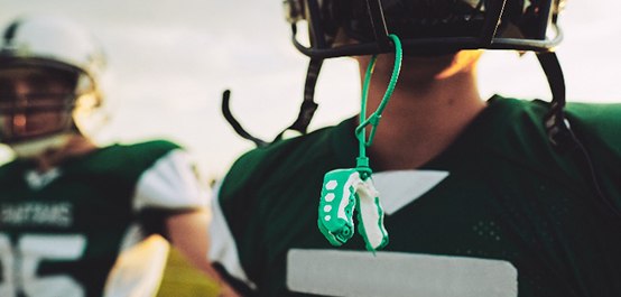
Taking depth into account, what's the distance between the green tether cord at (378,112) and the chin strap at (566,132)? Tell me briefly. It's about 204 millimeters.
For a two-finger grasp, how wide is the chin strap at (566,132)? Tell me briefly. Roughly 24 millimeters.
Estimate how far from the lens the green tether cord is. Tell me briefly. Roughly 872 millimeters from the viewpoint.
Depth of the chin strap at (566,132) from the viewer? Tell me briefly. Close to 948 millimeters.
